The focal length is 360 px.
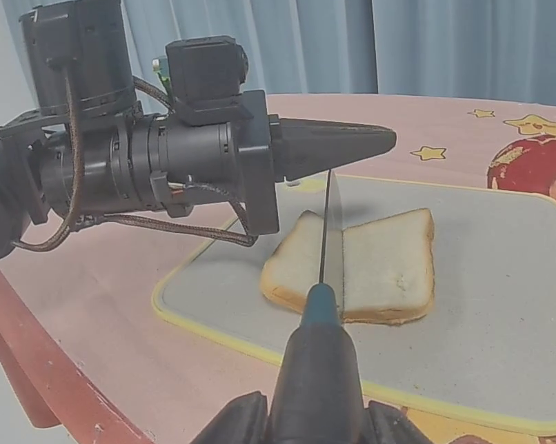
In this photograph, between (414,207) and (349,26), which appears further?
(349,26)

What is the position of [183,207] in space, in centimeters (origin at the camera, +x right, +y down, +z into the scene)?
(-5.5, -0.8, 20.8)

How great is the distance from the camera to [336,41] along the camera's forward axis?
1.024 m

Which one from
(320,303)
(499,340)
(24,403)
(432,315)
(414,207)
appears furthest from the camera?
(24,403)

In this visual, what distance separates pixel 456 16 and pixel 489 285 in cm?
91.1

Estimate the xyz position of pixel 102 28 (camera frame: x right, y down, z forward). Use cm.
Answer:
(-9.1, -9.7, 16.1)

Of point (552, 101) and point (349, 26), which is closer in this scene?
point (552, 101)

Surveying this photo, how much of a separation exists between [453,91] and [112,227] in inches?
36.95

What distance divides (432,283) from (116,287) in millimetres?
221

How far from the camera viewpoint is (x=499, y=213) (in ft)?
0.773

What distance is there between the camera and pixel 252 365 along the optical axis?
0.588 ft

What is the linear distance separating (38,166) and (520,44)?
1039mm

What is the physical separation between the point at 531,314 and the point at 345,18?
3.366ft

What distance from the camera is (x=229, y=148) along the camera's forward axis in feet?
0.611

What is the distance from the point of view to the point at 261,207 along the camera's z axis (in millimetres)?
178

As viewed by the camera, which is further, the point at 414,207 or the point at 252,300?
the point at 414,207

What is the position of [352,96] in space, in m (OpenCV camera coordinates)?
(0.125, -0.216, 0.590)

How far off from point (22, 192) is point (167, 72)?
4.23 inches

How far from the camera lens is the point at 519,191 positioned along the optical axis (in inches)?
10.19

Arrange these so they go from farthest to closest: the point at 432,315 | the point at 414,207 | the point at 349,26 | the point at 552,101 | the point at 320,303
1. the point at 349,26
2. the point at 552,101
3. the point at 414,207
4. the point at 432,315
5. the point at 320,303

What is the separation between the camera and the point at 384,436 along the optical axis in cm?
7.1

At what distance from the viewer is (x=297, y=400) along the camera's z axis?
0.264ft

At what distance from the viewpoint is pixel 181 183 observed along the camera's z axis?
191 mm
